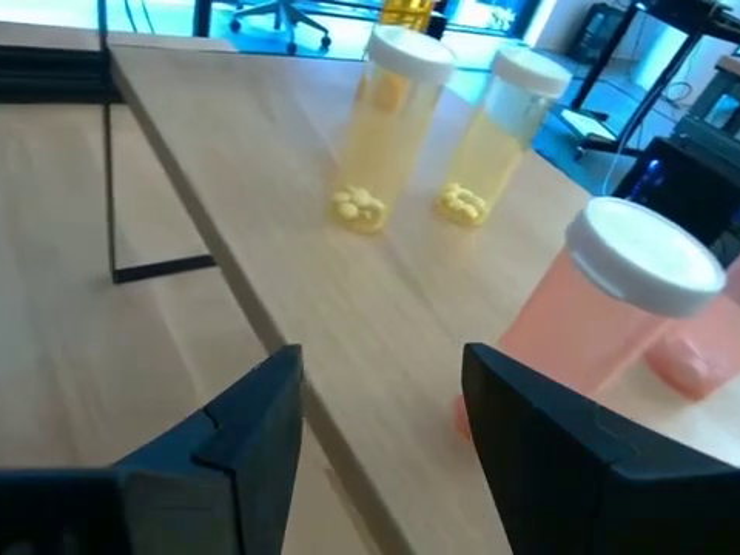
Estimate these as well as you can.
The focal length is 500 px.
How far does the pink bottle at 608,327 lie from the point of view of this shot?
~9.1 centimetres
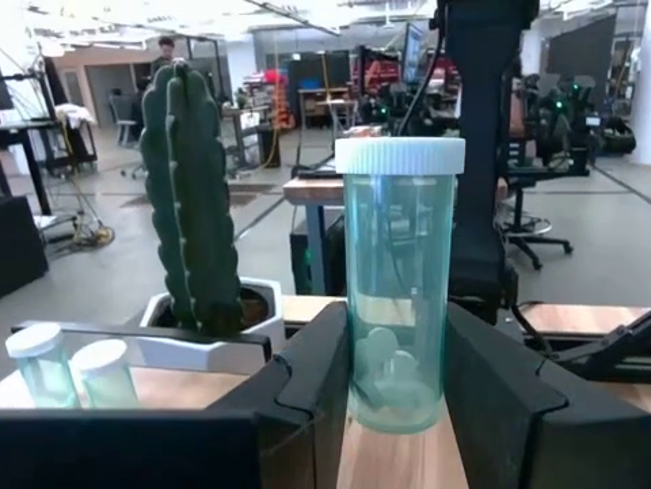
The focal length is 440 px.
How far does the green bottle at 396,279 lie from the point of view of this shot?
~8.9 centimetres
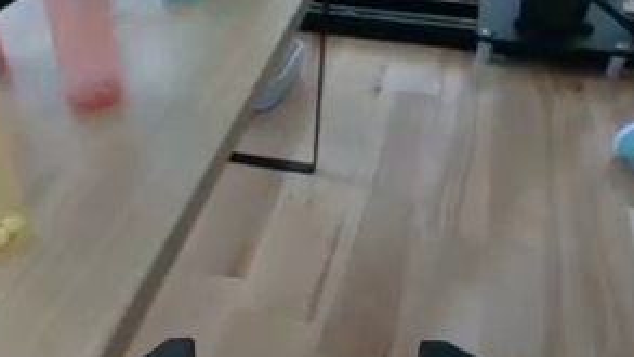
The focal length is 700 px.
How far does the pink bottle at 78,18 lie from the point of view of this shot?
~25.2 centimetres
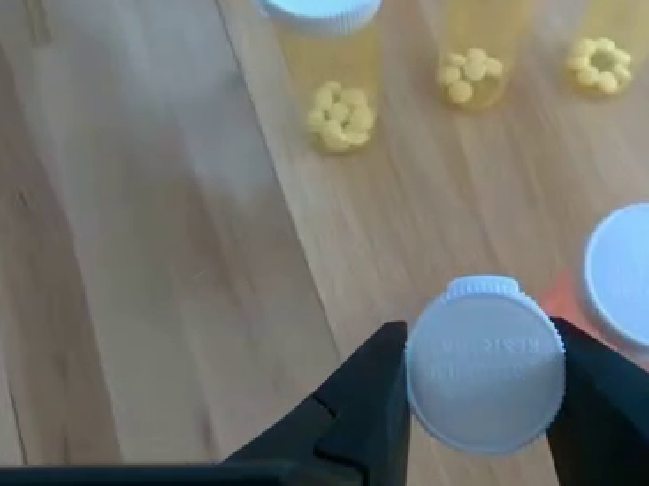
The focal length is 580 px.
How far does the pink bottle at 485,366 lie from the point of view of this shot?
~8.6 centimetres
